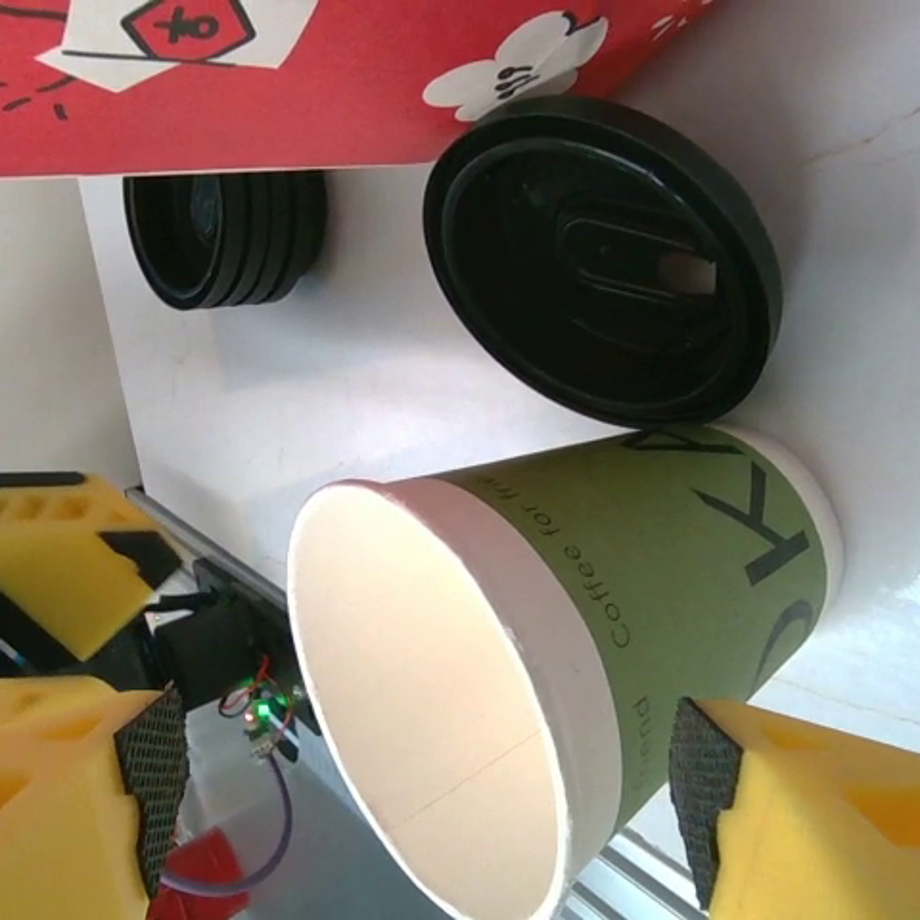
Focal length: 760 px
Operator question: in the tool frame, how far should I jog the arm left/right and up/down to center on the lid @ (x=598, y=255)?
Shift 4.3 cm right and 3.3 cm up.
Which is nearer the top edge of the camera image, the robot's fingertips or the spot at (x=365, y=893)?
The robot's fingertips are closer to the top edge than the spot at (x=365, y=893).
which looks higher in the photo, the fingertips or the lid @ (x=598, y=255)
In the photo, the lid @ (x=598, y=255) appears higher than the fingertips.
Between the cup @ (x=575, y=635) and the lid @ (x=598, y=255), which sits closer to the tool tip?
The nearer one: the cup.
